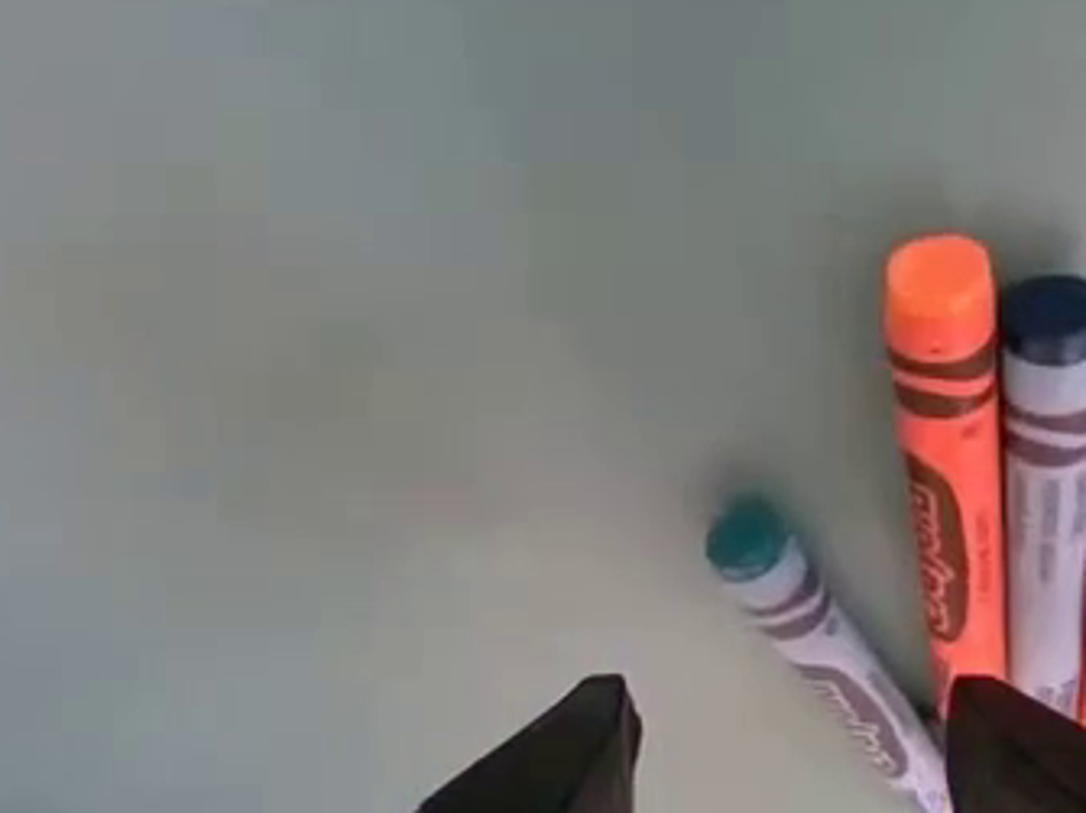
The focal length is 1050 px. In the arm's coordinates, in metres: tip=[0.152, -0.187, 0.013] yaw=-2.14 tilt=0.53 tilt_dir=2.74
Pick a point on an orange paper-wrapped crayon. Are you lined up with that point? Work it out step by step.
Orange paper-wrapped crayon: at (961, 568)
Where the gripper would land: (763, 575)
Error right in the picture ≈ 0.024 m
Error up in the picture ≈ -0.002 m
Picture right, in the arm's axes = (cos(yaw), sin(yaw)) = (cos(-2.14), sin(-2.14)) = (-0.539, -0.842)
Picture up, in the arm's axes = (-sin(yaw), cos(yaw)) = (0.842, -0.539)
Move = error right * picture right + error up * picture up = 0.024 * (-0.539, -0.842) + (-0.002) * (0.842, -0.539) = (-0.015, -0.019) m
Goal = tip + move = (0.152, -0.187) + (-0.015, -0.019) = (0.137, -0.206) m
Length of the move = sqrt((-0.015)^2 + (-0.019)^2) = 0.024 m
Lined up (within 0.02 m)? 0.024 >= 0.02, so no
